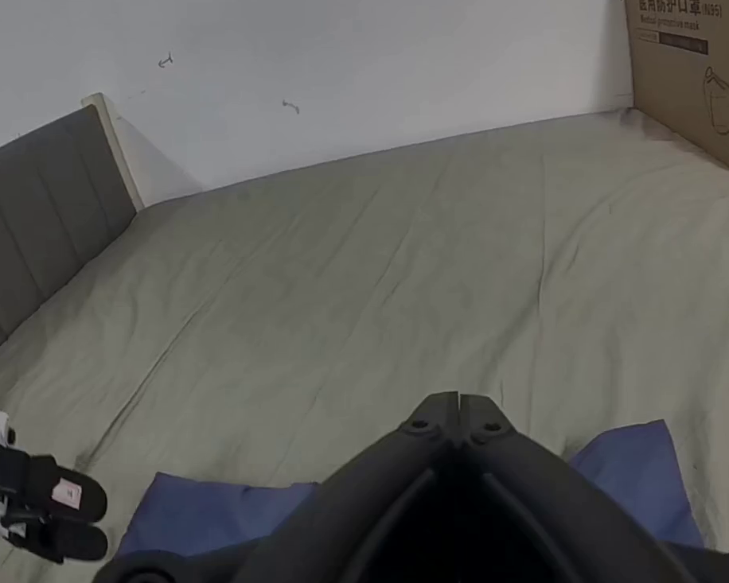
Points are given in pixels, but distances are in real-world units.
the spot at (726, 248) → the spot at (351, 175) length:
79 cm
the spot at (379, 137) → the spot at (446, 363) length:
85 cm
the spot at (181, 16) → the spot at (243, 456) length:
113 cm
the spot at (243, 456) depth from viewpoint:
42 cm
the spot at (351, 175) farther than the spot at (446, 363) by:
57 cm
